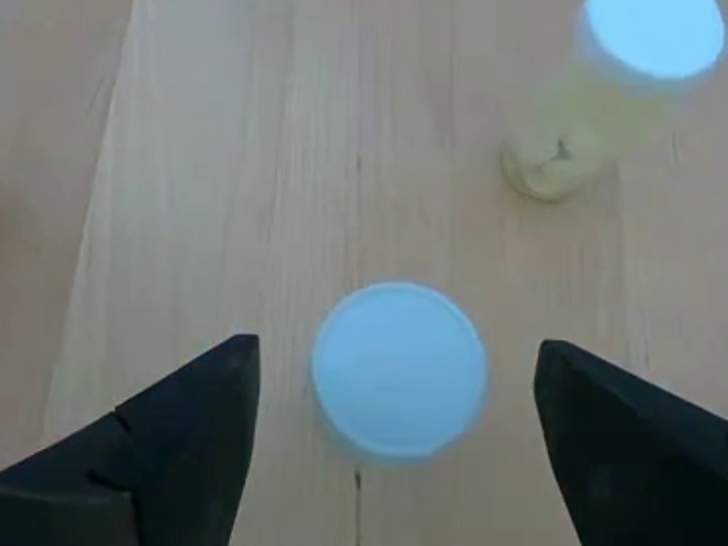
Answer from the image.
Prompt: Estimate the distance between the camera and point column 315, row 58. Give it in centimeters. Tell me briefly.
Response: About 18.0 centimeters.

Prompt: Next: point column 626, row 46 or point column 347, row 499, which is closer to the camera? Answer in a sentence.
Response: That would be point column 626, row 46.

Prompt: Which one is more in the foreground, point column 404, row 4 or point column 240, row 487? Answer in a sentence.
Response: Point column 240, row 487 is closer to the camera.

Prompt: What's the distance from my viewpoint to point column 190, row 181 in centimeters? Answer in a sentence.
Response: The depth is 16.6 centimeters.

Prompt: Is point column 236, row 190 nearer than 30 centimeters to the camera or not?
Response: yep

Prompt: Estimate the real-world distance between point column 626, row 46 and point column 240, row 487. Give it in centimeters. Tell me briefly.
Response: Roughly 10.0 centimeters.

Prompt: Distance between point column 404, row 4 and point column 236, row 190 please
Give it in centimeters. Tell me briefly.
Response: Around 7.7 centimeters, point to point.

